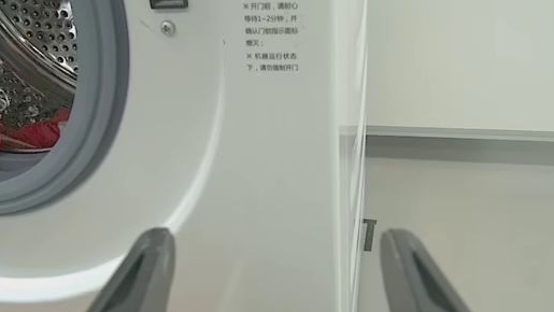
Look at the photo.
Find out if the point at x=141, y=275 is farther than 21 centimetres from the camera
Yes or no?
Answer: no
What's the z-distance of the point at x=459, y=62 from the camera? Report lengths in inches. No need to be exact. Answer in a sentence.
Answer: From the viewpoint of this photo, the point at x=459, y=62 is 36 inches away.
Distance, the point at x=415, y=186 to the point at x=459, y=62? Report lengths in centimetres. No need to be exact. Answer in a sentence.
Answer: The actual distance between the point at x=415, y=186 and the point at x=459, y=62 is close to 22 centimetres.
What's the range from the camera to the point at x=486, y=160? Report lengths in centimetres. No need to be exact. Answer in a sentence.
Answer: Looking through the camera, the point at x=486, y=160 is about 104 centimetres away.
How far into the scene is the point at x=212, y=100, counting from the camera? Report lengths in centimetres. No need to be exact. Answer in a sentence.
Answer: Along the camera's viewing axis, the point at x=212, y=100 is 33 centimetres out.
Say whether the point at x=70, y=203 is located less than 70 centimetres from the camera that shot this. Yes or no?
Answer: yes
